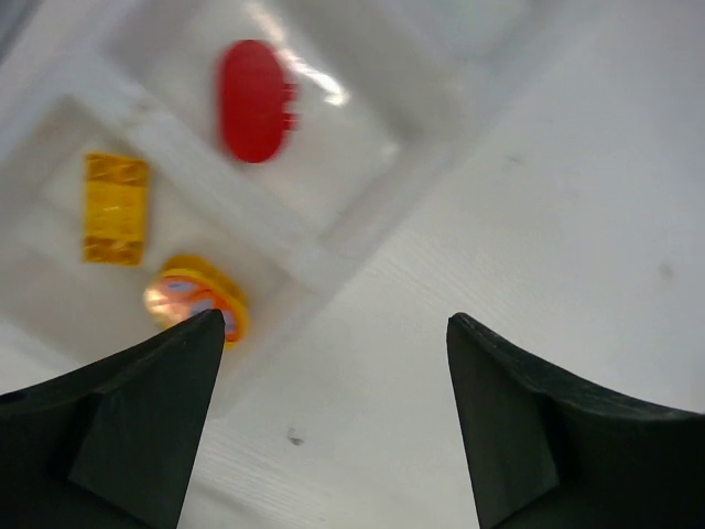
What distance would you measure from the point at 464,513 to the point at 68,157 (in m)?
0.424

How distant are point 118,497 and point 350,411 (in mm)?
268

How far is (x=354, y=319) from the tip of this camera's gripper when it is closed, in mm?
167

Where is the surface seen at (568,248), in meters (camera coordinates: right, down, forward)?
(0.174, -0.018, 0.337)

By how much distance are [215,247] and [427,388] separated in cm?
19.9

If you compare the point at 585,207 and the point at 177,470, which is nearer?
the point at 177,470

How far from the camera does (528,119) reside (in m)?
0.299

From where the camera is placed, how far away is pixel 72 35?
0.231m

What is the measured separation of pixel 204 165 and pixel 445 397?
254 millimetres

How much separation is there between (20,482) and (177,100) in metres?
0.233

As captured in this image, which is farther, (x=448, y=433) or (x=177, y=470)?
(x=448, y=433)

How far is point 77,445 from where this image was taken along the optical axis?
0.230ft

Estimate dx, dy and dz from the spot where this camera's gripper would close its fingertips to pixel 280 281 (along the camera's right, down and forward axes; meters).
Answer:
(-0.041, -0.010, 0.144)

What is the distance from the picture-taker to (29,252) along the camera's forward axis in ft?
0.837

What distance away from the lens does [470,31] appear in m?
0.271

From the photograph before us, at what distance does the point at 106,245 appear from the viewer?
25.3cm

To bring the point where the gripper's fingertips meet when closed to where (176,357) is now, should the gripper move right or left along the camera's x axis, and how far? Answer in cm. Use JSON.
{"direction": "left", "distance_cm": 3.8}

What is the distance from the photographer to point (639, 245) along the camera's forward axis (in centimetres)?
35.1

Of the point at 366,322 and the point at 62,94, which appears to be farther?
the point at 366,322

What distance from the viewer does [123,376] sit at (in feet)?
0.288

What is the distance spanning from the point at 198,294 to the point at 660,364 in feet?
1.348

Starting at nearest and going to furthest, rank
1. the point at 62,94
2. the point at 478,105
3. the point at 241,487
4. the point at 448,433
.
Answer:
the point at 62,94
the point at 478,105
the point at 241,487
the point at 448,433

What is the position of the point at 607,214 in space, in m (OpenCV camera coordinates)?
(0.204, -0.045, 0.335)

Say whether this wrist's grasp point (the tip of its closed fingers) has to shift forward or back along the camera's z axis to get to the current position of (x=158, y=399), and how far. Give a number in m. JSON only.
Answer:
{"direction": "back", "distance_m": 0.051}

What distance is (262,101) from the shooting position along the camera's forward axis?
229 millimetres

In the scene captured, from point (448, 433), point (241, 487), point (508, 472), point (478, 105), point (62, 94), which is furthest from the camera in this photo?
point (448, 433)

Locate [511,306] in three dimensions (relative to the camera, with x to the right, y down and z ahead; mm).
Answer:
(130, 28, 342)
